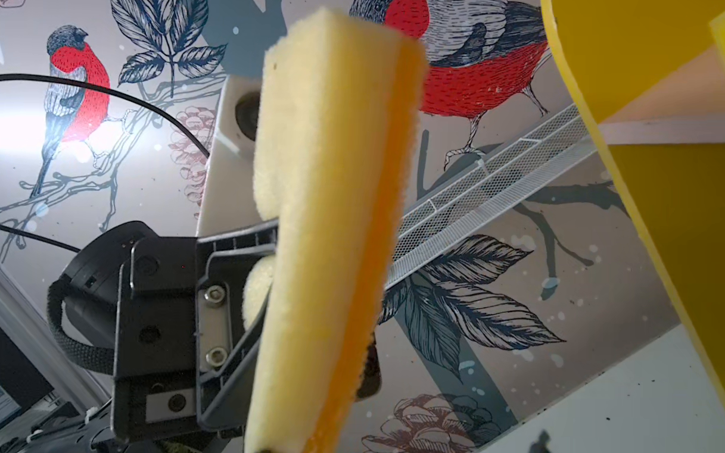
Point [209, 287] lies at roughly 15.0 cm from the camera.
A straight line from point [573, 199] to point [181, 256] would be 62.3 cm long.
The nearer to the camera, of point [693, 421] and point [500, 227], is point [693, 421].
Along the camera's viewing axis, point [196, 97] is 63.1 cm out.
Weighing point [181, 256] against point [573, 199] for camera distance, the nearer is point [181, 256].
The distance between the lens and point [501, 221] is 63.6 cm.
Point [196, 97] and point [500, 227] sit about 50.5 cm from each other.
